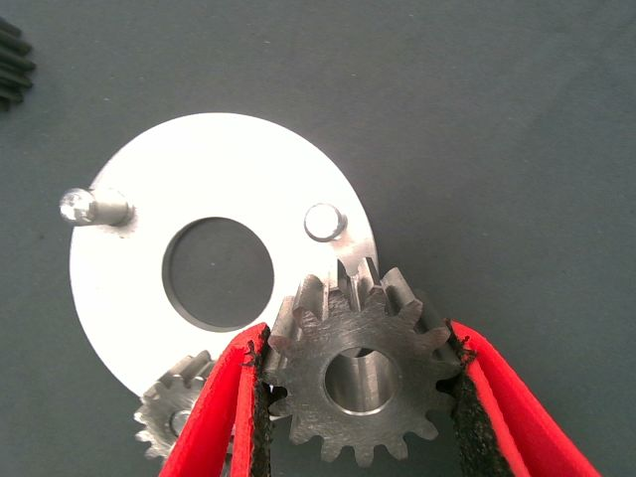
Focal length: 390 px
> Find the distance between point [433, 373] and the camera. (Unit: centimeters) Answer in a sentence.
The estimated depth of point [433, 373] from the camera is 7.9 cm.
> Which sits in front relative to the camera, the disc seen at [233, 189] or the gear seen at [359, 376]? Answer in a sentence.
When the disc seen at [233, 189] and the gear seen at [359, 376] are compared by distance to the camera, the closer is the gear.
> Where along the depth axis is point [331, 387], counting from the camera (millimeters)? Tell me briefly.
Point [331, 387] is at a depth of 84 mm.
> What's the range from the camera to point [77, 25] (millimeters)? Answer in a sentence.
Seen from the camera, point [77, 25] lies at a depth of 163 mm.
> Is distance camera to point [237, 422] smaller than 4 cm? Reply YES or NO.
NO.
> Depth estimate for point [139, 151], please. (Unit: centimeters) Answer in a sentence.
From where the picture was taken, point [139, 151] is about 15.8 cm away.
